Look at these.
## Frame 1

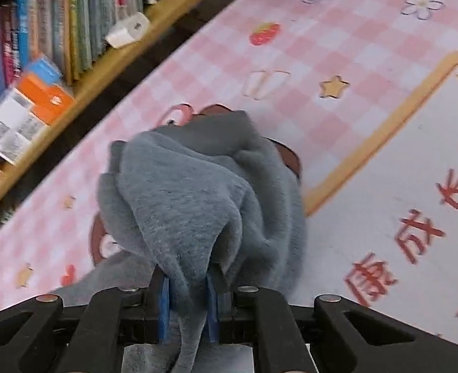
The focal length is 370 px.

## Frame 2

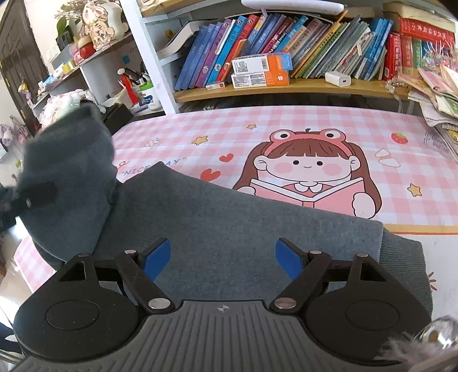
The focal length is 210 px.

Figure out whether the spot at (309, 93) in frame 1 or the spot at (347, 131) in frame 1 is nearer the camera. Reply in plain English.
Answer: The spot at (347, 131) in frame 1, it seems.
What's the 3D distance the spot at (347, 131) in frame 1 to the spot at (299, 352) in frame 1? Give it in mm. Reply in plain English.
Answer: About 219 millimeters.
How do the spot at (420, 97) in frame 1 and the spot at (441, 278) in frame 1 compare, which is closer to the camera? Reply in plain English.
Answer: The spot at (441, 278) in frame 1 sits closer.
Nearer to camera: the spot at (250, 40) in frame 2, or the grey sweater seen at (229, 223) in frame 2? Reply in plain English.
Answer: the grey sweater seen at (229, 223) in frame 2
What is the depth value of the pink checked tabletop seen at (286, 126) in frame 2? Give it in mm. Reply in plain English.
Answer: 392 millimeters from the camera.
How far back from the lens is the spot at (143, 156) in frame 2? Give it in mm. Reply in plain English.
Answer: 452 millimeters.
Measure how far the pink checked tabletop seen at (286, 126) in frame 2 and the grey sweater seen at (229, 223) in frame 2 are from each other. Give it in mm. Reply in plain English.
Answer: The distance is about 255 millimeters.
